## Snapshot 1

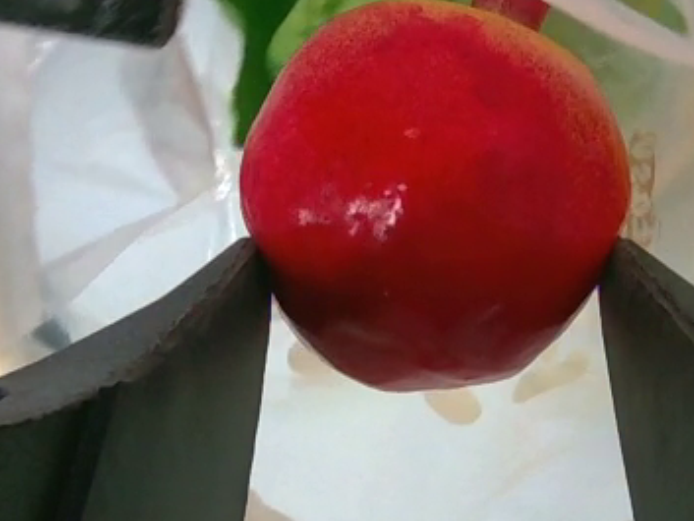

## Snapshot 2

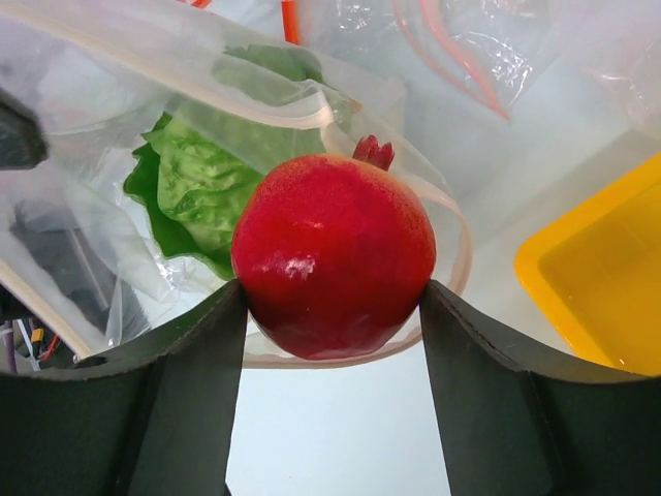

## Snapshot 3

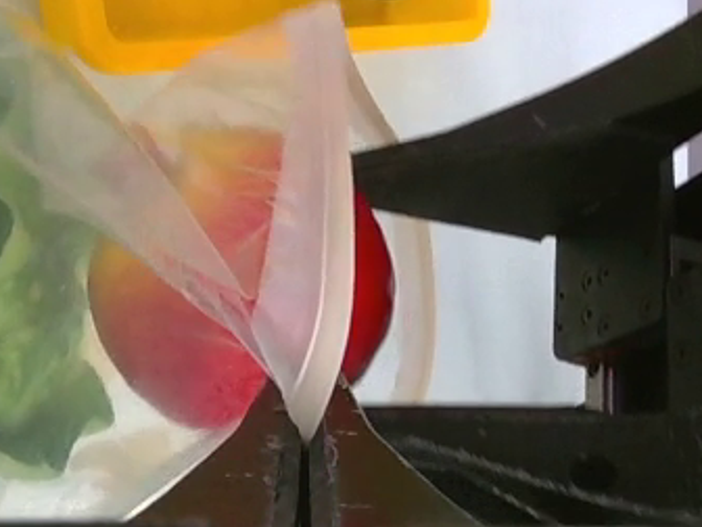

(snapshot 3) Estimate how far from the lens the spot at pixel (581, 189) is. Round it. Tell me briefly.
Close to 23 cm.

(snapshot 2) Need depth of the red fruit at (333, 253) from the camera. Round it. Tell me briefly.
Close to 14 cm.

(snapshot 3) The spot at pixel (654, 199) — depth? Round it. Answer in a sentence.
I'd estimate 21 cm.

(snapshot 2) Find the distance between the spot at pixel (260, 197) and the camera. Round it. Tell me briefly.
Somewhere near 15 cm.

